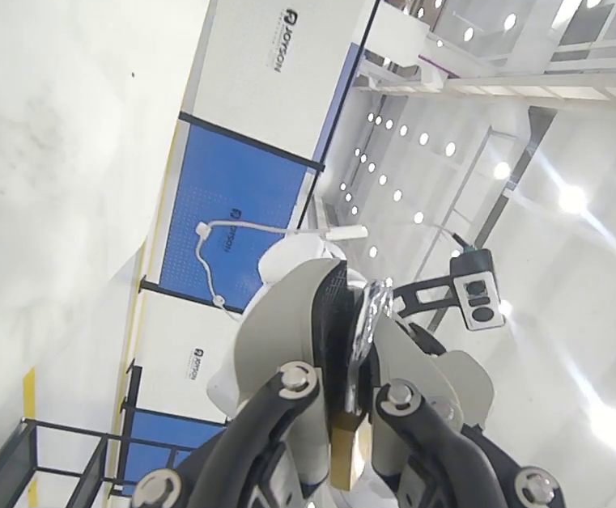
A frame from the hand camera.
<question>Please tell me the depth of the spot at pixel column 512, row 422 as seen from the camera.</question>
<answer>821.2 centimetres.</answer>
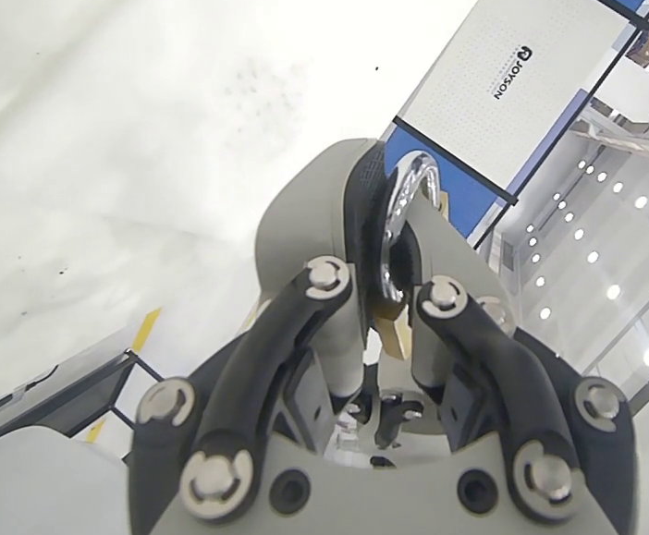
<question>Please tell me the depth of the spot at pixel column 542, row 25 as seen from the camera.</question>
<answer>244.3 centimetres.</answer>
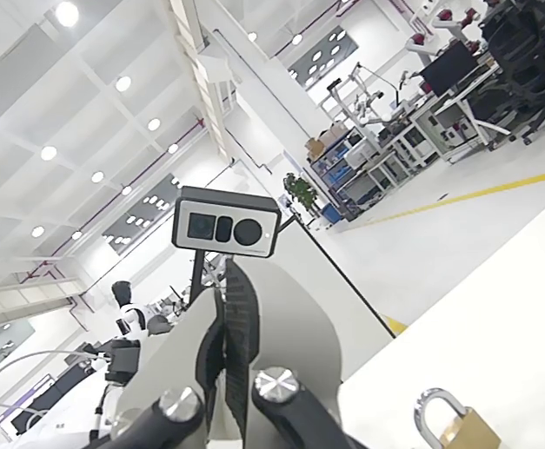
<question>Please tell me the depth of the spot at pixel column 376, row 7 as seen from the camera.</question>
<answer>690.7 centimetres.</answer>
